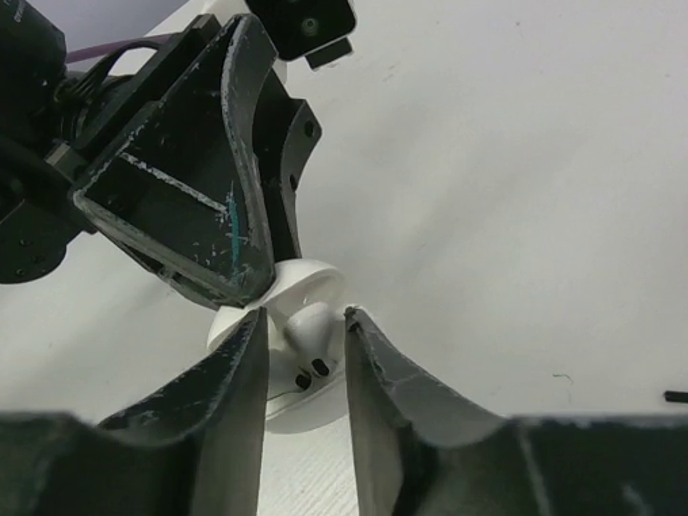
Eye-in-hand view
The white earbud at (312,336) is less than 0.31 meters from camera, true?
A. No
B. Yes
B
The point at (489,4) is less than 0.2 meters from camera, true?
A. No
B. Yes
A
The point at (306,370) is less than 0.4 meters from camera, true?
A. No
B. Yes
B
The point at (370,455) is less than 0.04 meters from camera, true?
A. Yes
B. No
B
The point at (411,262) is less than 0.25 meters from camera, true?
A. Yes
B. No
B
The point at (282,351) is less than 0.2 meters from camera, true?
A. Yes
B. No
A
